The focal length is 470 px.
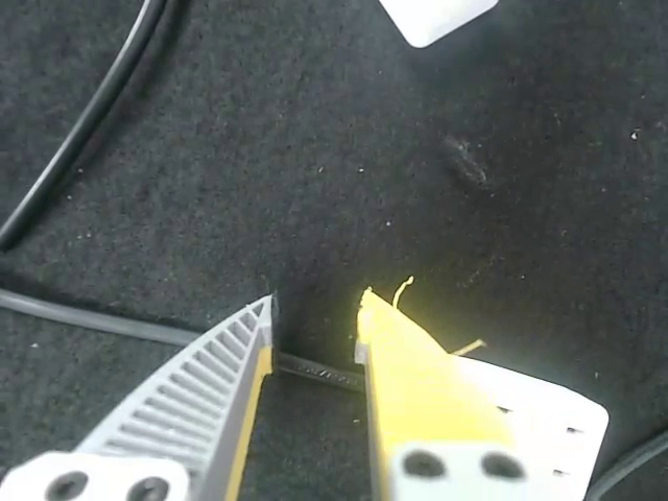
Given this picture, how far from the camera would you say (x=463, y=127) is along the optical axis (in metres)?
0.14

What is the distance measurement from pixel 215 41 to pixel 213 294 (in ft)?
0.23

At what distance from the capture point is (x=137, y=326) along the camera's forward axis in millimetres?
130

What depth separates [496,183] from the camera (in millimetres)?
147

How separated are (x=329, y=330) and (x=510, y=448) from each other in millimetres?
70

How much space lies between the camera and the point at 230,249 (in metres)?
0.14

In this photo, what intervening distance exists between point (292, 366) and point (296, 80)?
0.08 m

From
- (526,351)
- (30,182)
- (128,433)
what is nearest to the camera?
(128,433)

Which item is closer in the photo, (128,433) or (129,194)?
(128,433)

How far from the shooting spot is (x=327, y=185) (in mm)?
139

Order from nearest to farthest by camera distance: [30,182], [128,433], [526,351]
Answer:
[128,433]
[30,182]
[526,351]

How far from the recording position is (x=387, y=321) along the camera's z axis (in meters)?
0.12

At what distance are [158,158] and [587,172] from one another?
0.430 feet

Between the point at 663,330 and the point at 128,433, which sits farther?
the point at 663,330

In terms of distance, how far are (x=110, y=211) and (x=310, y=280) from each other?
58 millimetres

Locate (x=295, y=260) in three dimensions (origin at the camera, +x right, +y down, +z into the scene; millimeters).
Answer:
(-7, 5, 138)

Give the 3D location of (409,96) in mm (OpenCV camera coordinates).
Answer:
(26, -44, 142)

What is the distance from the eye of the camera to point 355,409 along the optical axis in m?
0.14

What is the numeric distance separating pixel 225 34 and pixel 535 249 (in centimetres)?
11.3

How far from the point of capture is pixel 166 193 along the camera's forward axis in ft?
0.43

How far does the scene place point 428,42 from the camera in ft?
0.45

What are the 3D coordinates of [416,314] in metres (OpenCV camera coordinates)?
(0.029, 0.022, 0.143)

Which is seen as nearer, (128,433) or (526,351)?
(128,433)
